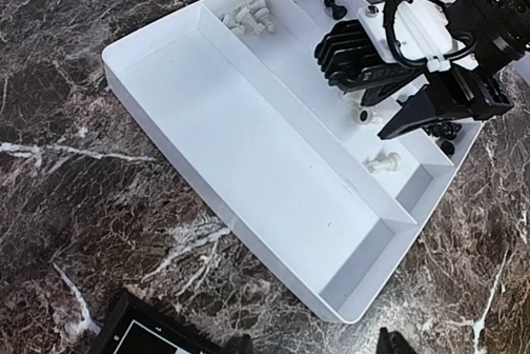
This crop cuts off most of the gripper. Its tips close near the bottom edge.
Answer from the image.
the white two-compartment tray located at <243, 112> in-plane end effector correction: 57 mm left, then 3 mm up
